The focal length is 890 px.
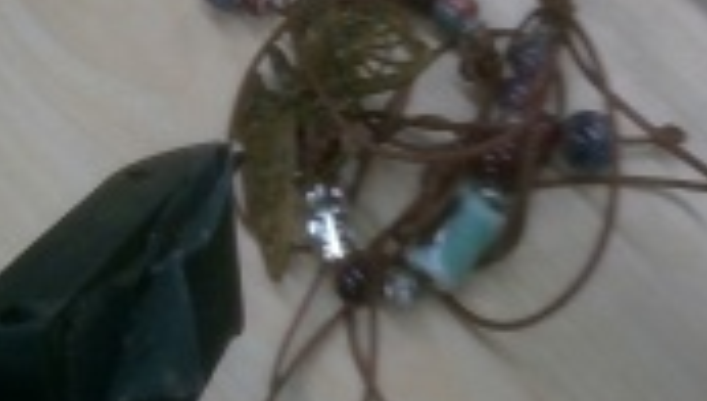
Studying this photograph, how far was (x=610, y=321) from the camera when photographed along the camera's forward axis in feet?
0.453

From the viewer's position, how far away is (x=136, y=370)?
77mm

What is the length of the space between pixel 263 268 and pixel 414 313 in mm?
28

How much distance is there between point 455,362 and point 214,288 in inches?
2.45

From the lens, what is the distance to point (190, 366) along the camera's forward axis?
0.281ft

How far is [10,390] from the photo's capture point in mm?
67

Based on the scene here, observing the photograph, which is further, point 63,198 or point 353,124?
point 63,198

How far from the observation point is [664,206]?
0.460ft

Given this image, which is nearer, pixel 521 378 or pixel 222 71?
pixel 521 378

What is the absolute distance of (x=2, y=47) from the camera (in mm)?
184

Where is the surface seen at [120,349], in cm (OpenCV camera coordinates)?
(-1.8, 1.1, 7.4)

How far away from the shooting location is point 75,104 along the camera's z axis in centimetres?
17.6

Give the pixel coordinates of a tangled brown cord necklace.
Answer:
(418,161)

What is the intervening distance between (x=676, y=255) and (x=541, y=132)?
2.9 centimetres

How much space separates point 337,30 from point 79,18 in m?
0.058

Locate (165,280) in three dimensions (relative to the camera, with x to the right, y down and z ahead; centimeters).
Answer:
(-1.6, 0.7, 8.0)

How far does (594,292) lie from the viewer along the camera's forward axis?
14.0cm
